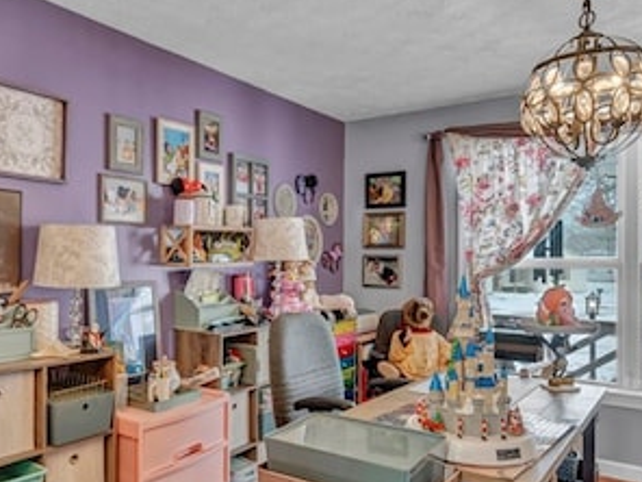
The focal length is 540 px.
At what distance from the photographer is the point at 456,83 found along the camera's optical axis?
11.8 feet

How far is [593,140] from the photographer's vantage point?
182cm

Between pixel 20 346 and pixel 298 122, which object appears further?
pixel 298 122

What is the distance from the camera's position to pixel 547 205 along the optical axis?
3724mm

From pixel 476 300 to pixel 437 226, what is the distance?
1.86ft

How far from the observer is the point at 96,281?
188cm

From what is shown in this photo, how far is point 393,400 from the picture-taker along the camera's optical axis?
2188 millimetres

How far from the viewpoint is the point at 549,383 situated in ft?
8.15

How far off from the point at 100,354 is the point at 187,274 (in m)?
0.87

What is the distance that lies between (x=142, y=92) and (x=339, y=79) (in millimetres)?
1296

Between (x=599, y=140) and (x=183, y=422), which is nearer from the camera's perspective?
(x=599, y=140)

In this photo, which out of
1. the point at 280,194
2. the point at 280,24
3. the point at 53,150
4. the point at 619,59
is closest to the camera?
the point at 619,59

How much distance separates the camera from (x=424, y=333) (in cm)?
320

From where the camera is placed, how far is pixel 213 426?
8.04ft

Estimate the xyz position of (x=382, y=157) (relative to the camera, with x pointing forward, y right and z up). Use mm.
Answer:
(4332, 424, 634)

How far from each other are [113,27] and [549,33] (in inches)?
81.6

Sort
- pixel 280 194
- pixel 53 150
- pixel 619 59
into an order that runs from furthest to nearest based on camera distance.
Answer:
pixel 280 194, pixel 53 150, pixel 619 59

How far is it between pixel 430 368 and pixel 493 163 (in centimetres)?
153

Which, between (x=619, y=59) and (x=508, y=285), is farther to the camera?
(x=508, y=285)

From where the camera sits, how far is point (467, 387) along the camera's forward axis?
5.50ft

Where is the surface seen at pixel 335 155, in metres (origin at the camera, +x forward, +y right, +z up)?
(4.35, 0.06, 0.66)

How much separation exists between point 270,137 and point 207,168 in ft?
2.27

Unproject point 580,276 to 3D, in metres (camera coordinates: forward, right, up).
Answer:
(3.80, 1.60, -0.24)
